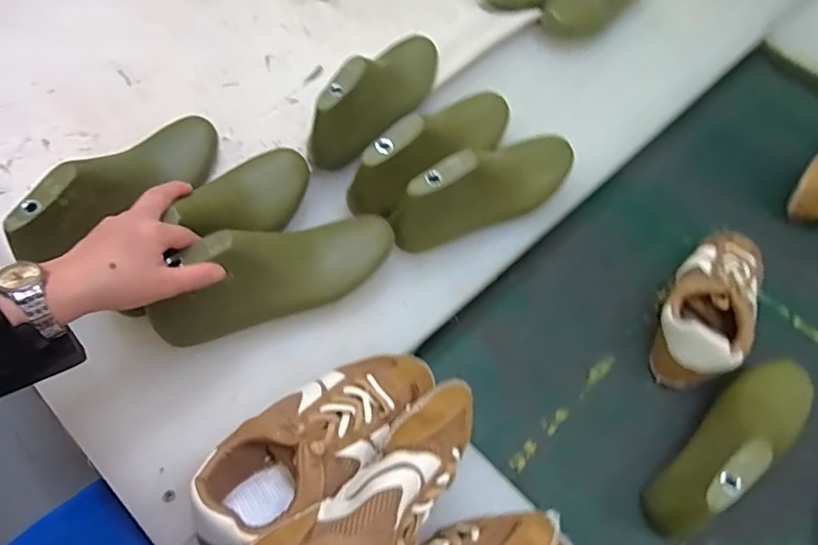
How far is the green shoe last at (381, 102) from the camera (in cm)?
62.0
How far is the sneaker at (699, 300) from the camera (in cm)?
59.1
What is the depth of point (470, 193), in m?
0.530
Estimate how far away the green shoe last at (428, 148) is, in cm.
58.3
